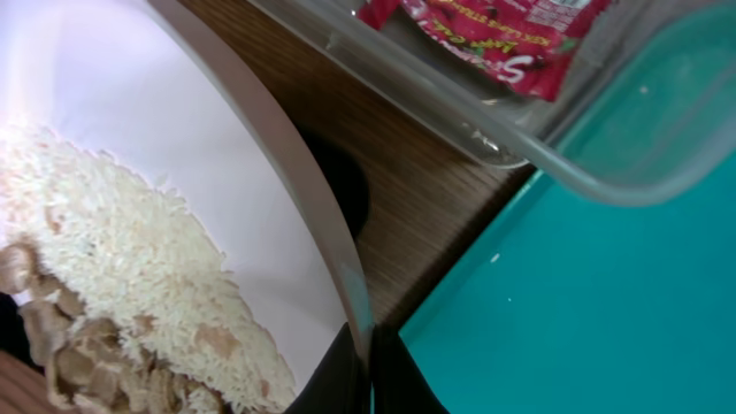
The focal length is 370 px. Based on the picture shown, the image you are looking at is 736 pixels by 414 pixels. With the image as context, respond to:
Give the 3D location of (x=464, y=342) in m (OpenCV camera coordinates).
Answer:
(0.053, 0.074, 0.207)

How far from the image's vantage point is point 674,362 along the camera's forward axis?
7.57 inches

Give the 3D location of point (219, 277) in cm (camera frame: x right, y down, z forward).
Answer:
(-4.3, 2.0, 10.7)

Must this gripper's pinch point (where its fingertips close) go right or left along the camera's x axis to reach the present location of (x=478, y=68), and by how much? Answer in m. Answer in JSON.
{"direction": "right", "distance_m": 0.047}

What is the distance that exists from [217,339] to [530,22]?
0.576ft

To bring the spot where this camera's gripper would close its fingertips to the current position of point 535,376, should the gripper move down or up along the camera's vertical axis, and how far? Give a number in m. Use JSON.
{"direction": "down", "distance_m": 0.059}

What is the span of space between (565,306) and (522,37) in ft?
0.447

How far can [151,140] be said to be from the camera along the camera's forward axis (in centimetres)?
10.3

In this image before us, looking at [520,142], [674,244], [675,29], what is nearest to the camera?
[520,142]

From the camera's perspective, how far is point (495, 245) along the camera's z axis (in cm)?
19.4

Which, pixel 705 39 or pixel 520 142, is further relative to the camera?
pixel 705 39

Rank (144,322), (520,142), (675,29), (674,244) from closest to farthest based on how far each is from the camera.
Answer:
(520,142)
(144,322)
(675,29)
(674,244)

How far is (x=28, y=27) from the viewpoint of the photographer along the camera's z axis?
0.325 ft

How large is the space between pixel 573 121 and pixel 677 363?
5.48 inches

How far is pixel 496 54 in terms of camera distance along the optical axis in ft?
0.522

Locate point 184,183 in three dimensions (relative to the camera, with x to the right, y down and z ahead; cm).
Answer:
(-5.2, -0.7, 10.4)

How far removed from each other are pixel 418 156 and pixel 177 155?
0.126 m

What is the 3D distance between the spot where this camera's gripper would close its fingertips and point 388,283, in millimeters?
117

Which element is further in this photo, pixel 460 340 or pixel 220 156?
pixel 460 340

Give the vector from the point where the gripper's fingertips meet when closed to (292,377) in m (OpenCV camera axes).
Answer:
(-0.021, 0.016, 0.014)

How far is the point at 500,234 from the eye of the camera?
0.190 metres

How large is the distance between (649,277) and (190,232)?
212mm

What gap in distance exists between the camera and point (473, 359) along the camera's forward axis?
20.7 centimetres

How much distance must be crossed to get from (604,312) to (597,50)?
0.428 feet

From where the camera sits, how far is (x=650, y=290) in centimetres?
18.9

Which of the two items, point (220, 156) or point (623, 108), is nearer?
point (220, 156)

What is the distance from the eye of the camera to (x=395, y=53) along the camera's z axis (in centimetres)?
9.6
